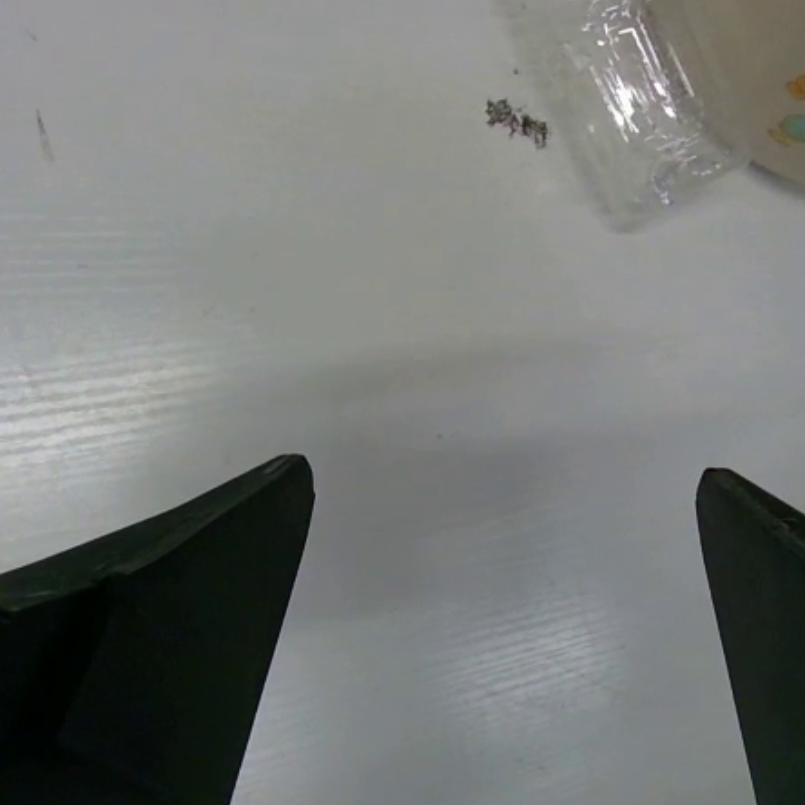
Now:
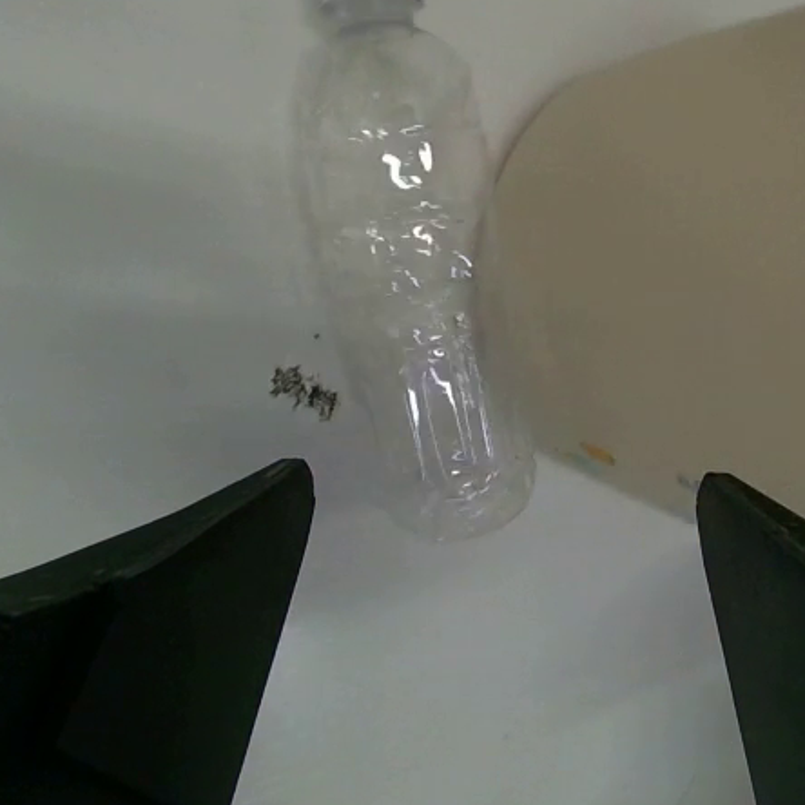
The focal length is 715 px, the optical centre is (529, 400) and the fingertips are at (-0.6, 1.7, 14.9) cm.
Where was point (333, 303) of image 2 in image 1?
[525, 40]
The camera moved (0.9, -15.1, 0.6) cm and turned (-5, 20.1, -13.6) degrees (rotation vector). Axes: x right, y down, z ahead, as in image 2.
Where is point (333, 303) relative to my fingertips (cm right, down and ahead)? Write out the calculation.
In image 1: (525, 40)
Lens distortion: small
Without the rotation = (525, 40) rotated by (5, -20.1, 13.6) degrees = (363, -82)
Parallax in y = -82 - 303 = -385 px
Pixels from centre = -82 - 400 = -482 px
Depth = (focal length × move down - pixels from centre × move ahead) / parallax = (715 × (-15.1) - (-482) × 0.6) / (-385) = (-10796.5 - (-289.2)) / (-385) = -10507.3 / (-385) = 27.3 cm
Right of the camera = (x - centre x) × depth / focal length = (333 - 529) × 27.3 / 715 = -7.5 cm
Down from the camera = (y - centre y) × depth / focal length = (303 - 400) × 27.3 / 715 = -3.7 cm
Offset = (right, down, depth) - fingertips = (-7.5, -3.7, 27.3) - (-0.6, 1.7, 14.9) = (-6.9, -5.4, 12.4) cm
Is that point where the fingertips would close? no
